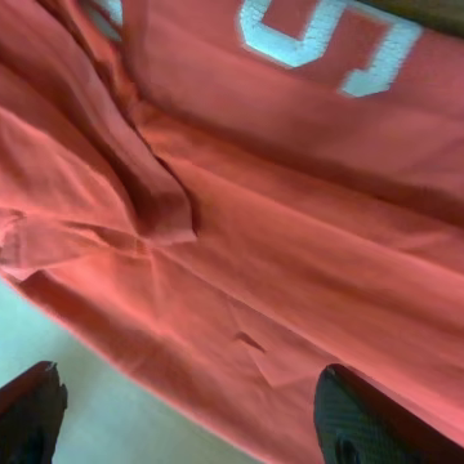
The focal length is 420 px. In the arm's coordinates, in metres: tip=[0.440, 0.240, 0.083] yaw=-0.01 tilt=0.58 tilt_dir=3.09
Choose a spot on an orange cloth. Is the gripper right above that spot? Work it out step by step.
Orange cloth: at (262, 227)
Where the gripper would land: (294, 268)
Offset right in the picture ≈ -0.013 m
Offset up in the picture ≈ 0.012 m
Picture right, in the arm's axes = (cos(yaw), sin(yaw)) = (cos(-0.01), sin(-0.01)) = (1.000, -0.010)
Picture up, in the arm's axes = (-sin(yaw), cos(yaw)) = (0.010, 1.000)
Move = offset right × picture right + offset up × picture up = -0.013 × (1.000, -0.010) + 0.012 × (0.010, 1.000) = (-0.013, 0.012) m
Target = tip + move = (0.440, 0.240) + (-0.013, 0.012) = (0.427, 0.252) m
Length of the move = √((-0.013)² + 0.012²) = 0.018 m
Lined up (within 0.02 m)? 0.018 < 0.02, so yes
